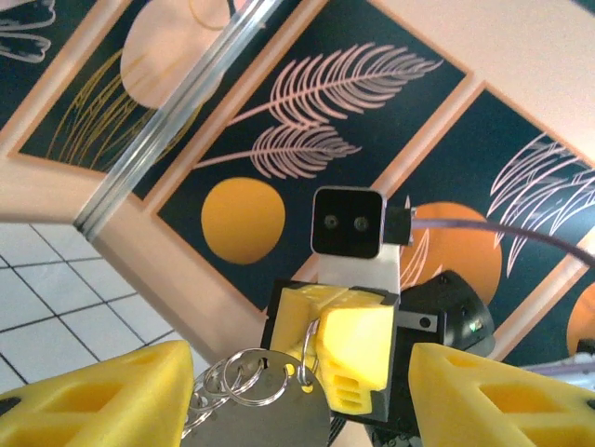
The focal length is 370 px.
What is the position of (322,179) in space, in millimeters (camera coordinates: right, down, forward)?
(53, -92, 732)

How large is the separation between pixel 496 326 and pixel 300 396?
0.68 metres

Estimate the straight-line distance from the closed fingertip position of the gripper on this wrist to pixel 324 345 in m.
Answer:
0.04

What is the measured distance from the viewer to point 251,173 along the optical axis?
0.76 m

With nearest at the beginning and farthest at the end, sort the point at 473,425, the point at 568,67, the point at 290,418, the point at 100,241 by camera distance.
the point at 473,425 < the point at 290,418 < the point at 568,67 < the point at 100,241

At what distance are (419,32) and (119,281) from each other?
2.431 feet

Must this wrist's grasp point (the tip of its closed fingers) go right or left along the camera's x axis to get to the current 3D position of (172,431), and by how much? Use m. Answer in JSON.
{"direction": "left", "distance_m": 0.029}

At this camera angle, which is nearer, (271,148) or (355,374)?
(355,374)

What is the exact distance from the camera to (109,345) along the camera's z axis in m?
0.53

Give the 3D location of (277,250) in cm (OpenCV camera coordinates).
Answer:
(-3.7, 5.1, 74.6)

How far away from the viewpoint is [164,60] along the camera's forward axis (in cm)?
66.4

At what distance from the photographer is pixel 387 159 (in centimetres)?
71.2

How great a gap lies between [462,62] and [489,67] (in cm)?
4.9

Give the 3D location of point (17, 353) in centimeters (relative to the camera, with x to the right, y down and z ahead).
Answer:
(-31.9, 14.6, 41.7)

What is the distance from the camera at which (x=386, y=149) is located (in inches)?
28.03

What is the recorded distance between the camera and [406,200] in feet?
2.31

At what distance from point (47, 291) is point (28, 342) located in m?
0.11

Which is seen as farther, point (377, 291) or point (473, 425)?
point (377, 291)

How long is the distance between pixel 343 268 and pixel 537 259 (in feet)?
1.99

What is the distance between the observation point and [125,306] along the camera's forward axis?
632mm

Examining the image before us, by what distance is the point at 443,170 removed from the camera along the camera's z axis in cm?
69.5

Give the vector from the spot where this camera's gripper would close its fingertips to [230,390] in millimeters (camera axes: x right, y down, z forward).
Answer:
(-24, 22, 31)

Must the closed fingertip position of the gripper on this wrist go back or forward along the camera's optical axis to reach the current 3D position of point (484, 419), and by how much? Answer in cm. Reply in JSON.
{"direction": "back", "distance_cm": 3.4}

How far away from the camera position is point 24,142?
0.55m

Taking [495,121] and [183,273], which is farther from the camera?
[183,273]

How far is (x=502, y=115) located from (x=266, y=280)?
1.802ft

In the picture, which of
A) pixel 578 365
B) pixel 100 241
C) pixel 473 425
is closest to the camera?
pixel 473 425
